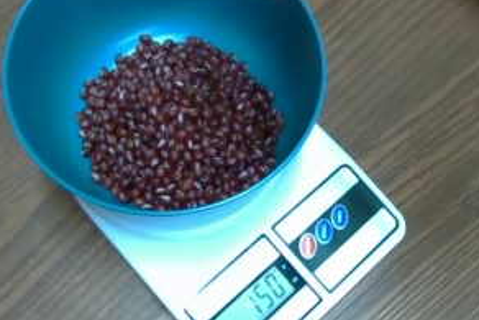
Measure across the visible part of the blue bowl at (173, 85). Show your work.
Real size ≈ 16.6 cm
Opposite edges: (23, 7), (297, 151)
Size in the image = sqrt((297 - 23)^2 + (151 - 7)^2) = 310 px
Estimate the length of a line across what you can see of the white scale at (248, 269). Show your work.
Real size ≈ 14.9 cm
Opposite edges: (159, 298), (336, 146)
Size in the image = sqrt((336 - 159)^2 + (298 - 146)^2) = 233 px
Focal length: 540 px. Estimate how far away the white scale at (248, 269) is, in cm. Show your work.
Distance from the camera = focal length * real size / size in the image = 540 * 14.9 / 233 = 34.5 cm
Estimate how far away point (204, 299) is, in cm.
32.1
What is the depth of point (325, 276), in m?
0.336
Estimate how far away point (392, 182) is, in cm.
37.7
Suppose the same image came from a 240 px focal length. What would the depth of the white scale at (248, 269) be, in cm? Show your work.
Distance from the camera = focal length * real size / size in the image = 240 * 14.9 / 233 = 15.3 cm
